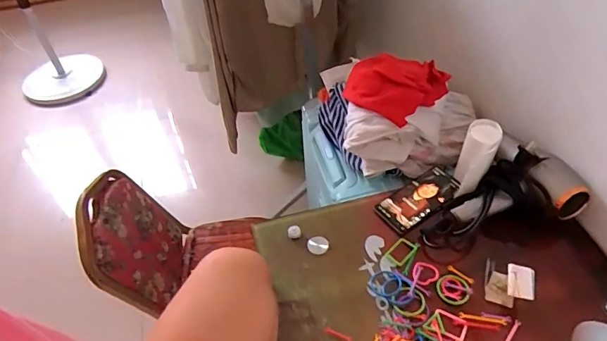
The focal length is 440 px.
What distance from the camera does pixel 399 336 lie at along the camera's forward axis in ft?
2.007

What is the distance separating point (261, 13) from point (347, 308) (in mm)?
697

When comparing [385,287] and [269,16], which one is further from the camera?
[269,16]

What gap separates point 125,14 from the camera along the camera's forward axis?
83.26 inches

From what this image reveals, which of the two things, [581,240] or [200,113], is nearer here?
[581,240]

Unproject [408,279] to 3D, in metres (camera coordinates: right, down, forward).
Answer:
(0.159, 0.164, 0.665)

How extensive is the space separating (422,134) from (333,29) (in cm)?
59.0

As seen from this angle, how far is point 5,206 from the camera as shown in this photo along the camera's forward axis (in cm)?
179.1

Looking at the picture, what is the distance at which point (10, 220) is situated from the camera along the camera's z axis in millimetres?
1766

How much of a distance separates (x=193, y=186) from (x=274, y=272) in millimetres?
1482

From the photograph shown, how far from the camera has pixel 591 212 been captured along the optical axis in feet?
2.232

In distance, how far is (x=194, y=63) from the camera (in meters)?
1.437

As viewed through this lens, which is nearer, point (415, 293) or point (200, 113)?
point (415, 293)

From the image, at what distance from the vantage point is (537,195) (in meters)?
0.697

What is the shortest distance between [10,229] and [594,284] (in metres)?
1.935

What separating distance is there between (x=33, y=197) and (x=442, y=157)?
173.6 centimetres

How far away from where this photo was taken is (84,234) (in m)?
0.852

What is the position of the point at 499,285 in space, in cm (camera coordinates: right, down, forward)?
(29.5, 17.3, 66.1)

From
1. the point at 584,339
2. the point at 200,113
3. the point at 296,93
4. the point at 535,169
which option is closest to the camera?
the point at 584,339

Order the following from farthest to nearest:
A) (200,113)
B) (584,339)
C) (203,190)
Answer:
1. (203,190)
2. (200,113)
3. (584,339)

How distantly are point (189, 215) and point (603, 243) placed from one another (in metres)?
1.688

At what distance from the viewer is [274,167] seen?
176.2cm

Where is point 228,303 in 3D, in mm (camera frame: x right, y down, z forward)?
(-96, 169, 561)
